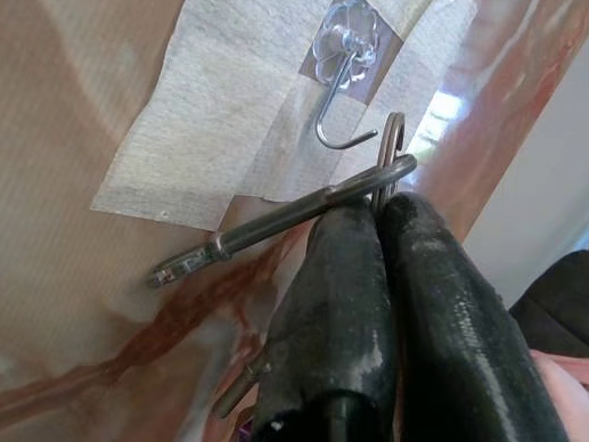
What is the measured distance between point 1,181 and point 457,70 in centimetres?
13.2

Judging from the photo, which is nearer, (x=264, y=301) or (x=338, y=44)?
(x=338, y=44)

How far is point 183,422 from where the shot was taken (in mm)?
152

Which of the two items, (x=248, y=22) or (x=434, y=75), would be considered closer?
(x=248, y=22)

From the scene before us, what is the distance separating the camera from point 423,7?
0.12 metres

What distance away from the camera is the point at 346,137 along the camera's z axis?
125 millimetres

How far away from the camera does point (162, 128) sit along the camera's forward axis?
0.284ft

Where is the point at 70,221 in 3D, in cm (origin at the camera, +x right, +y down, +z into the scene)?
(-4.0, 0.0, 8.4)

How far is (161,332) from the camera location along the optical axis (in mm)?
118

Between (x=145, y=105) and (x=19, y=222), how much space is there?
0.03 meters

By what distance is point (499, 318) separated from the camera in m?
0.06

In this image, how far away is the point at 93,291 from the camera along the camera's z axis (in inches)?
3.77

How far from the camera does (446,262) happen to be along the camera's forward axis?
0.07m

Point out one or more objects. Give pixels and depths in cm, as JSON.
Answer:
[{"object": "thin shiny metal hook", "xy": [345, 65], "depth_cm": 11.1}]

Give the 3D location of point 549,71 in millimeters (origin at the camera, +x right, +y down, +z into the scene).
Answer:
(117, -69, 201)

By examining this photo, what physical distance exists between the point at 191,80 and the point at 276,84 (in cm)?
2.1

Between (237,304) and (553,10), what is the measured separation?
0.16 metres

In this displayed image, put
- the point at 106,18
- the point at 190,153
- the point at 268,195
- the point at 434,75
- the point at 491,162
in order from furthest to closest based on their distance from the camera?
the point at 491,162, the point at 434,75, the point at 268,195, the point at 190,153, the point at 106,18
